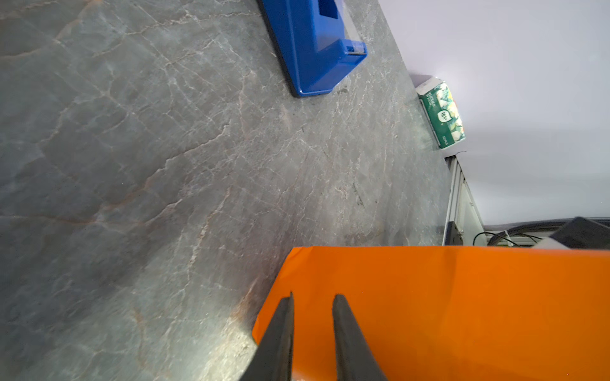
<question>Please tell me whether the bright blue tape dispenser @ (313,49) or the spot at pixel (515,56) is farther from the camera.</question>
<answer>The spot at pixel (515,56).</answer>
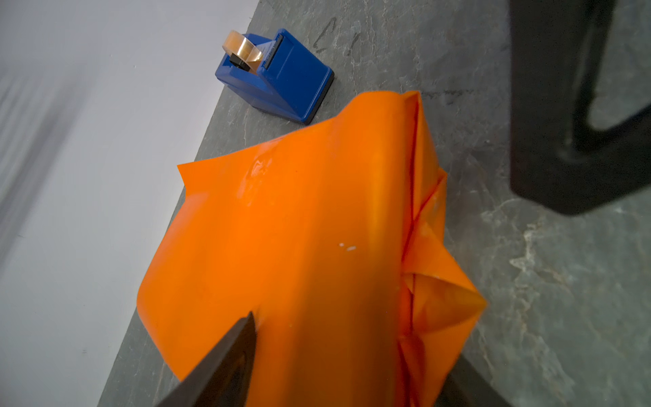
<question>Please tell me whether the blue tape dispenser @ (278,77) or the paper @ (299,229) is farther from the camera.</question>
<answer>The blue tape dispenser.</answer>
